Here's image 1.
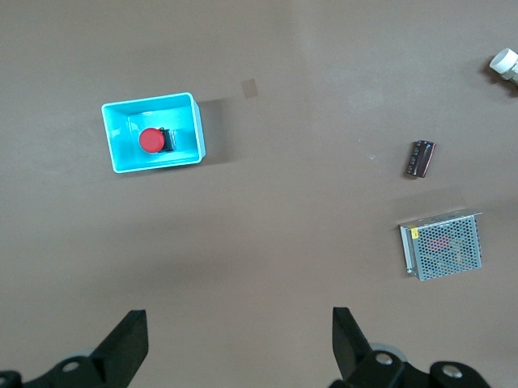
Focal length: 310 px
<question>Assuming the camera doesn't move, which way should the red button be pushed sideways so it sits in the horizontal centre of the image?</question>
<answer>right</answer>
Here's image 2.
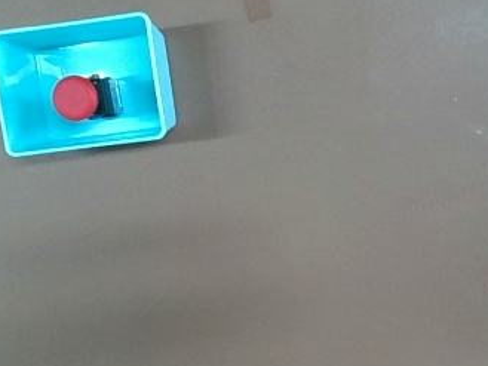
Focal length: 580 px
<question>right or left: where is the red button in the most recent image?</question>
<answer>left</answer>
